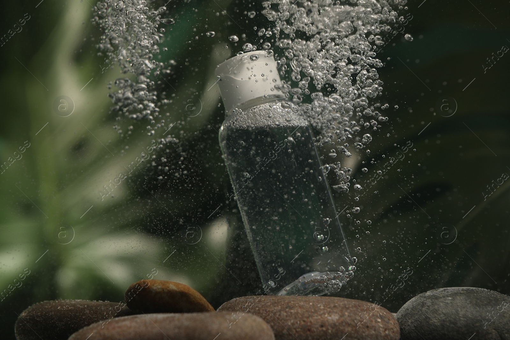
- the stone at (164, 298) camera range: 8.4 inches.
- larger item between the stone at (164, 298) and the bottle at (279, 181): The bottle.
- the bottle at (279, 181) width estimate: 2.2 inches.
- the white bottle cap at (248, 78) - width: 1.4 inches.
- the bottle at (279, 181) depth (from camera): 10.4 inches.
